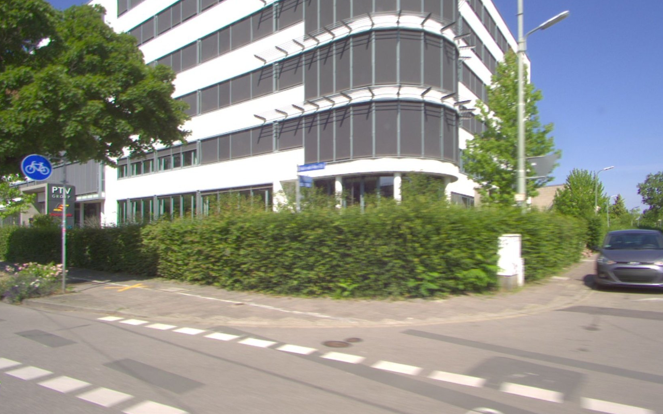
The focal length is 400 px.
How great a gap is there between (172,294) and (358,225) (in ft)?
15.8

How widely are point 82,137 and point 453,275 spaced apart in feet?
34.6

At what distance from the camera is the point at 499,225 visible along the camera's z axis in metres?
10.6

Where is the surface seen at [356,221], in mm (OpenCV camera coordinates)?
(563, 321, 8921)

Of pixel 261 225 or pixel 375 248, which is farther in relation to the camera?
pixel 261 225

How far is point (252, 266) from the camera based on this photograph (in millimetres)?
9841

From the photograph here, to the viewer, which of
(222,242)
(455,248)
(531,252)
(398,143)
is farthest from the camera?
(398,143)

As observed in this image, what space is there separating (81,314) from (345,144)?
13.0 m

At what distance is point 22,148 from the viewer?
38.9 ft

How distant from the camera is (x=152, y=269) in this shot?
12886 millimetres

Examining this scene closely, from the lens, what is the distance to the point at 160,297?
363 inches

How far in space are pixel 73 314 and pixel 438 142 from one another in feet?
52.4

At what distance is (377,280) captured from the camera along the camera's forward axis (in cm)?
886

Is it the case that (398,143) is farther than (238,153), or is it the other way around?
(238,153)

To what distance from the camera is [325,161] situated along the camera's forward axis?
19.1 metres

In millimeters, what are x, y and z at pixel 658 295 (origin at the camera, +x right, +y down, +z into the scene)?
(7459, 1944, 8585)

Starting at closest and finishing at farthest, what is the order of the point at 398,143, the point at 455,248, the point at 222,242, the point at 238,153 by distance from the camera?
1. the point at 455,248
2. the point at 222,242
3. the point at 398,143
4. the point at 238,153

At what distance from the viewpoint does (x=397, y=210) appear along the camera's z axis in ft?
29.9

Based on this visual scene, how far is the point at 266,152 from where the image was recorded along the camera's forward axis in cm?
2174

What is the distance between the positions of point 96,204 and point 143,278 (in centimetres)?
2820

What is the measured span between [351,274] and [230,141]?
17.0 m

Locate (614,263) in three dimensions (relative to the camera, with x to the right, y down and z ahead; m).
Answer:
(6.86, 1.31, 9.24)

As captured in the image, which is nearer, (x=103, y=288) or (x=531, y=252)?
(x=103, y=288)
